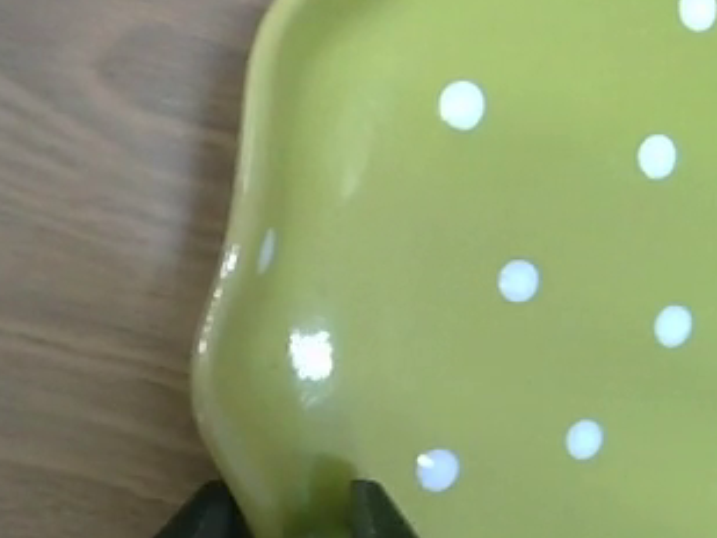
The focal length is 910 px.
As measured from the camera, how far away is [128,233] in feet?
0.476

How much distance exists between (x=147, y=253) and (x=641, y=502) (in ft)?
0.325

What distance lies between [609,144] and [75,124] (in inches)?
3.49

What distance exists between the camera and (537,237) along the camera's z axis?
158 millimetres

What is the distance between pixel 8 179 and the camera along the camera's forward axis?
0.459 feet

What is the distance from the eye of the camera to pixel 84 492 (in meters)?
0.144

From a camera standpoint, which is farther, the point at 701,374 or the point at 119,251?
the point at 701,374

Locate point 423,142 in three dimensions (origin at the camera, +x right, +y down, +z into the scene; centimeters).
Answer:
(1.0, -2.0, 15.2)

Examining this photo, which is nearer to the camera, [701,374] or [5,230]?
[5,230]

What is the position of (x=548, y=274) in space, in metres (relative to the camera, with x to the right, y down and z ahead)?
(0.033, 0.001, 0.159)

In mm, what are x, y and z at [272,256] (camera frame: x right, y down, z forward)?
(-13, -2, 142)

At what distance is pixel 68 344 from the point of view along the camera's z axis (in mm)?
143

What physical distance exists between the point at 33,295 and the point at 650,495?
0.114m

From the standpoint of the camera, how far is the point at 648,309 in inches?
6.47

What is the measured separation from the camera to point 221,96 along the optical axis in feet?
0.490

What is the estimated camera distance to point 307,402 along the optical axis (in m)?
0.147

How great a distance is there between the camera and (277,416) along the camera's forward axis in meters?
0.143

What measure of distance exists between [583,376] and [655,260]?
0.079 ft

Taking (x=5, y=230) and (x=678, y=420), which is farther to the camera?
(x=678, y=420)

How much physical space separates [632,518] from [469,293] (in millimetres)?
53

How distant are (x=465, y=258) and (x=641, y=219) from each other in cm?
3.4
